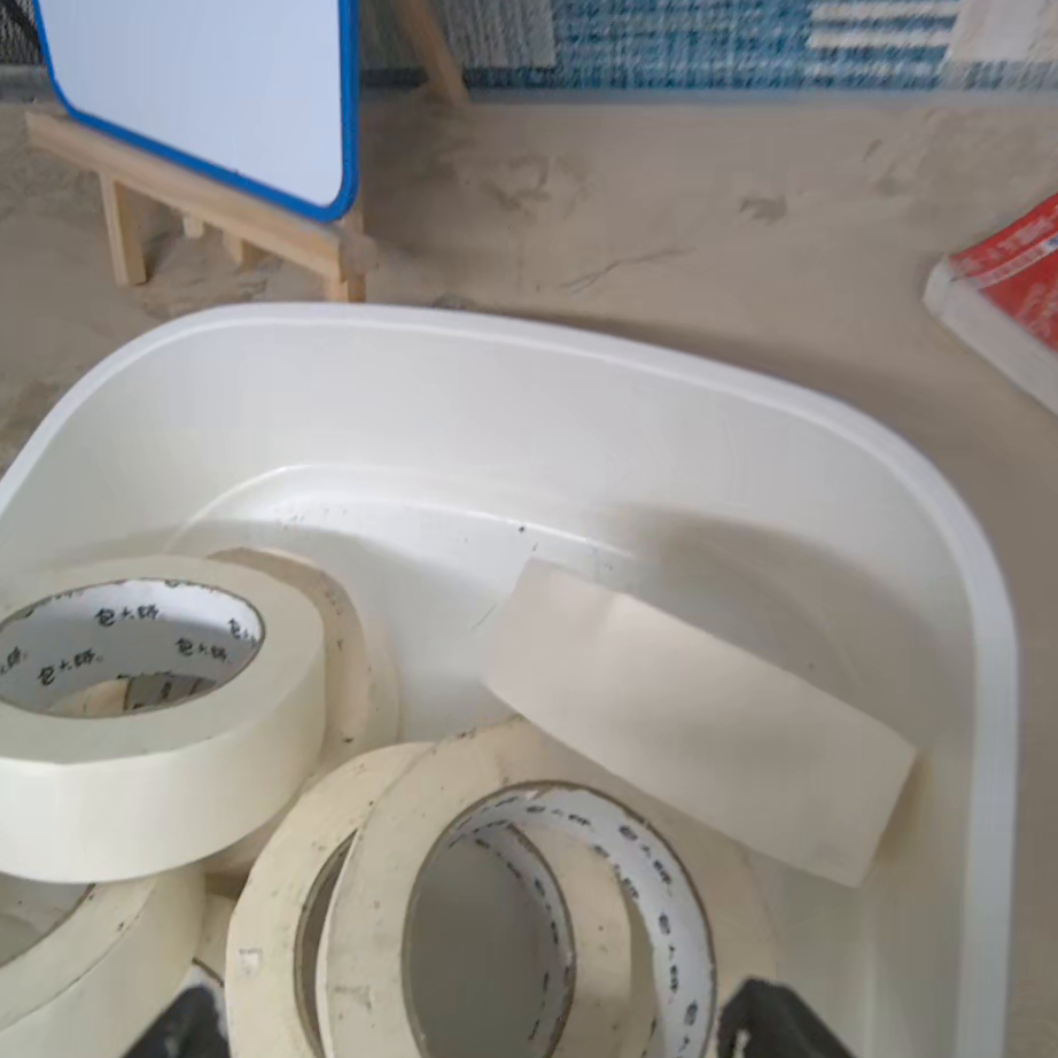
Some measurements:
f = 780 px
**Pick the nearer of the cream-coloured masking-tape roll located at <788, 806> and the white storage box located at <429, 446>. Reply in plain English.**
The cream-coloured masking-tape roll is closer.

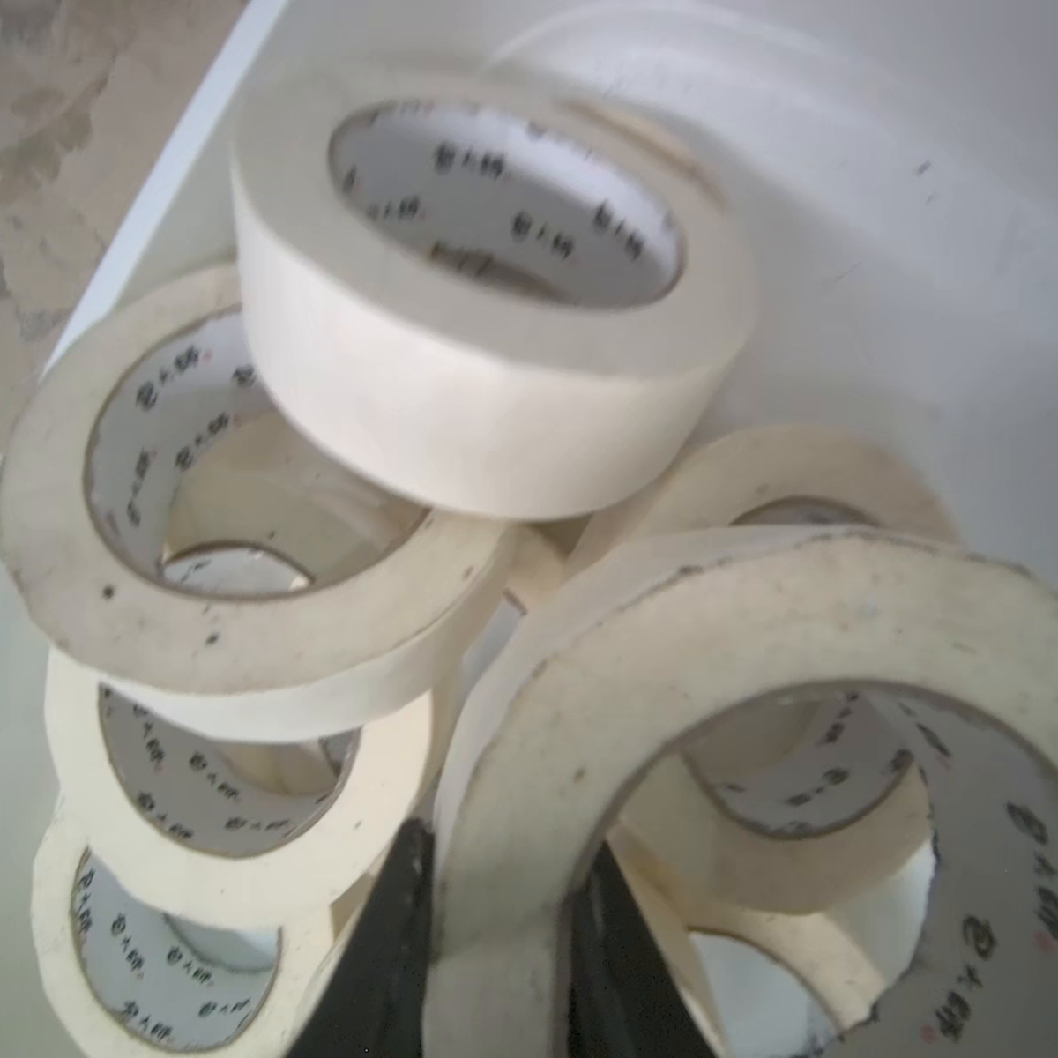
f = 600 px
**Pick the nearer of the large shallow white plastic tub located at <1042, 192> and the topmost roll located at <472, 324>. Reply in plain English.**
The topmost roll is closer.

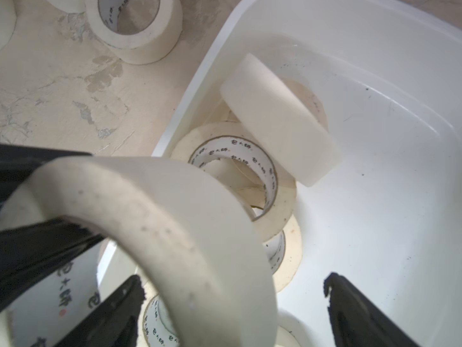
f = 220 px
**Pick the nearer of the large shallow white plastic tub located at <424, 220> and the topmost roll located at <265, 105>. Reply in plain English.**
The topmost roll is closer.

